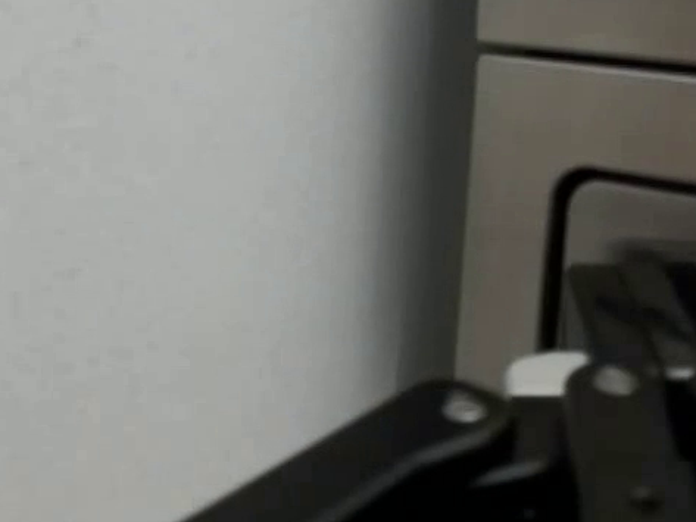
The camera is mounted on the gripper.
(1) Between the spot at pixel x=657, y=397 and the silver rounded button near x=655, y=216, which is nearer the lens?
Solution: spot at pixel x=657, y=397
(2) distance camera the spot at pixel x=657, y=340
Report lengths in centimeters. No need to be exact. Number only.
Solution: 14
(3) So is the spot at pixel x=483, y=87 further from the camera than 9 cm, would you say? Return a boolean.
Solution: True
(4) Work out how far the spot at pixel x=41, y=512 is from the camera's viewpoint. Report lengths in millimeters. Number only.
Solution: 151
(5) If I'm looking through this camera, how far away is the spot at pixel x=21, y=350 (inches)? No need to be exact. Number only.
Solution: 6
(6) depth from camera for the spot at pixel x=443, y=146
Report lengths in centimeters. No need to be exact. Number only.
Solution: 20
